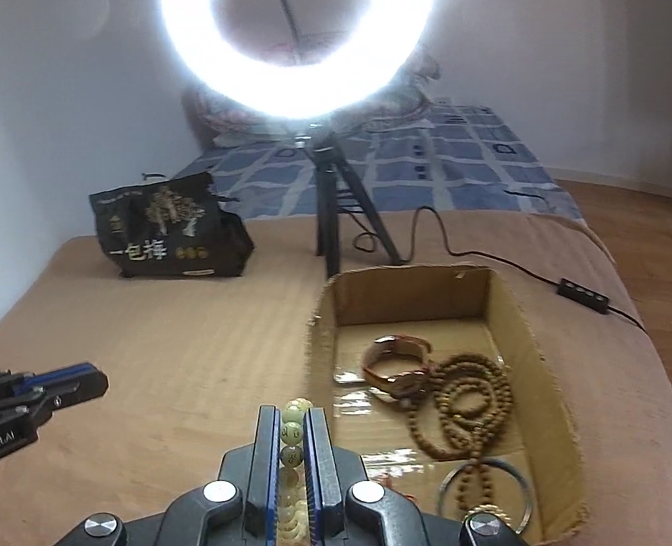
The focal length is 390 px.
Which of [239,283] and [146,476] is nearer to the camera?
[146,476]

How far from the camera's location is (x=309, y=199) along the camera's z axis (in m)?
0.723

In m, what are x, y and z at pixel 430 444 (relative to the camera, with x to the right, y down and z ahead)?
(0.075, 0.126, 0.263)

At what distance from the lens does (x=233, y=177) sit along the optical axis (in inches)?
35.39

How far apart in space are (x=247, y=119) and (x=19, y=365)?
0.965m

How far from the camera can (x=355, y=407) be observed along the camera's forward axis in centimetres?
30.8

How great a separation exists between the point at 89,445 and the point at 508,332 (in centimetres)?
41.0

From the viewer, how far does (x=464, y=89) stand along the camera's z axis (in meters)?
1.392

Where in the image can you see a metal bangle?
[484,491]

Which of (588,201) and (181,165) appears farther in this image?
(588,201)

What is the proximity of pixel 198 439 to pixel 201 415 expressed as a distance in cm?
2.7

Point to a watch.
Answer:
[397, 366]

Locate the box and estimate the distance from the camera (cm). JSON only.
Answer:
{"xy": [556, 400], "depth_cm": 22.2}

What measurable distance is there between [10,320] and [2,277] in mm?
94

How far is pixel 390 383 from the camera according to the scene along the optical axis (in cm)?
29.6

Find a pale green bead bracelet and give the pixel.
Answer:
(292, 435)

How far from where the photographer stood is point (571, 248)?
0.474m

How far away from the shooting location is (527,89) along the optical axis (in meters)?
1.329

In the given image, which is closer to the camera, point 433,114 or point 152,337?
point 152,337

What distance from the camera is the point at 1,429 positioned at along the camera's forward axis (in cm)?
11.1

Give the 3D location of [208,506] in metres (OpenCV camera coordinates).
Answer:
(-0.024, 0.046, 0.063)
